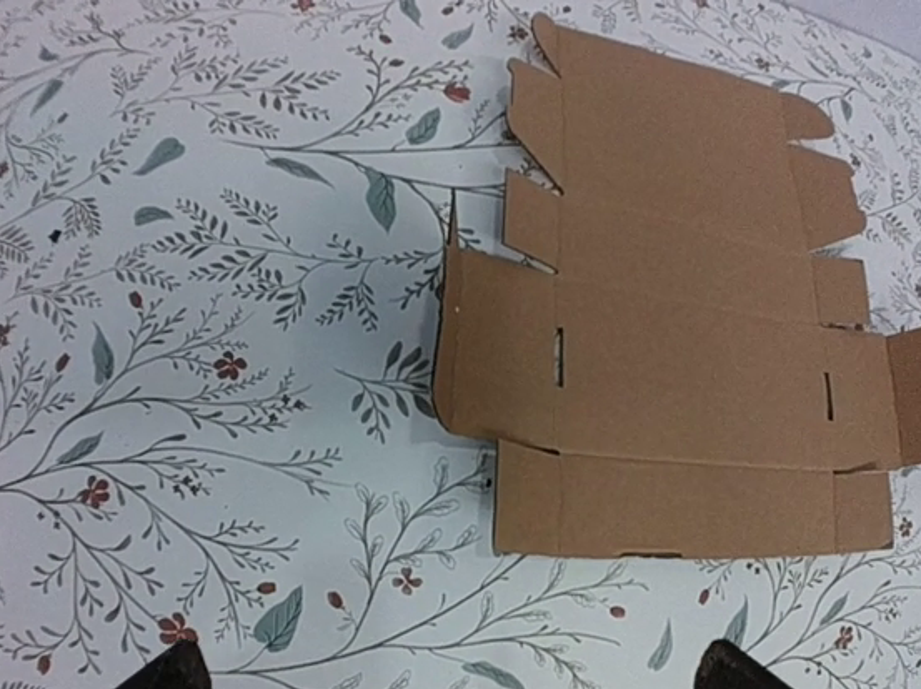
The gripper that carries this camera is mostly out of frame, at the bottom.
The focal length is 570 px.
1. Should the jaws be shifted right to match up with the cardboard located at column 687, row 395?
yes
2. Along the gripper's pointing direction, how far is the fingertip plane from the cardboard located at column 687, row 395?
That'd be 0.19 m.
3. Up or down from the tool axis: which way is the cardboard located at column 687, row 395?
The gripper should go down.
